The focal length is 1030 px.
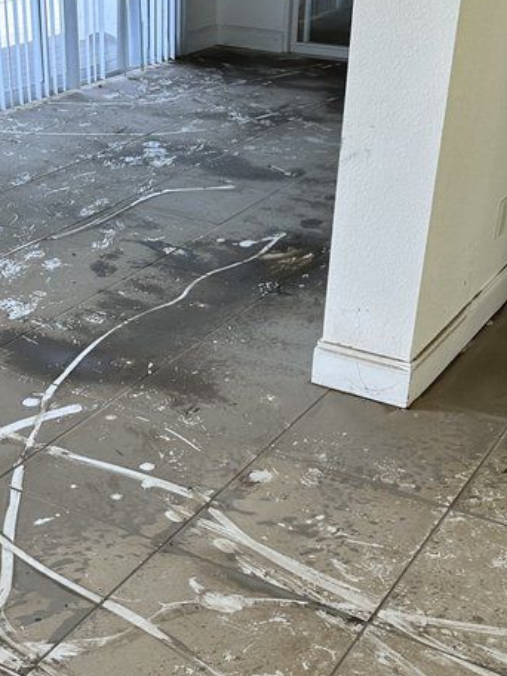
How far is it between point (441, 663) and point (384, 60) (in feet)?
4.50

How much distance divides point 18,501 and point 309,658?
786mm

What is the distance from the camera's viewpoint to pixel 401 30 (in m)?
2.44

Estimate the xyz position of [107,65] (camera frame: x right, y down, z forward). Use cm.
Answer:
(-84, -154, 611)

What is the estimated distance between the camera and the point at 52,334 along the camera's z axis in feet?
10.1

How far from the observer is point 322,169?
15.3 ft

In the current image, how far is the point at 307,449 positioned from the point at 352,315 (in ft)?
1.38

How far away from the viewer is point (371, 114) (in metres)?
2.55

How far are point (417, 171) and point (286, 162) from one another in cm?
225

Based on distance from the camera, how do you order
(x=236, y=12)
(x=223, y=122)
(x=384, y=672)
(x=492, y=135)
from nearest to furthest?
(x=384, y=672), (x=492, y=135), (x=223, y=122), (x=236, y=12)

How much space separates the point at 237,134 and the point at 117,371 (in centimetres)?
251

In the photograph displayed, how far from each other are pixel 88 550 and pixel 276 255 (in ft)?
5.95

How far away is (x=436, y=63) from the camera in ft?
7.95

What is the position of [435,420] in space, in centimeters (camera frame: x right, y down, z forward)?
(47, 22, 273)

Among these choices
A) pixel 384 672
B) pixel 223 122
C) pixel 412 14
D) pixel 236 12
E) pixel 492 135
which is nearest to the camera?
pixel 384 672

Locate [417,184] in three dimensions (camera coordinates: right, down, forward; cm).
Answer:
(39, -36, 254)

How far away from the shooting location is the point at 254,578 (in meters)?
2.07

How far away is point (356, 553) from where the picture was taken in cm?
217

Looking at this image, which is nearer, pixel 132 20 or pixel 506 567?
pixel 506 567

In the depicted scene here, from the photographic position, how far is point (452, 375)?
2.97 meters

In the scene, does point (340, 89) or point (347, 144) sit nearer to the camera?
point (347, 144)

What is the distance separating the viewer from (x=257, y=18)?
22.8 feet

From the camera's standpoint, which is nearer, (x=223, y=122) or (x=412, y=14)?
(x=412, y=14)
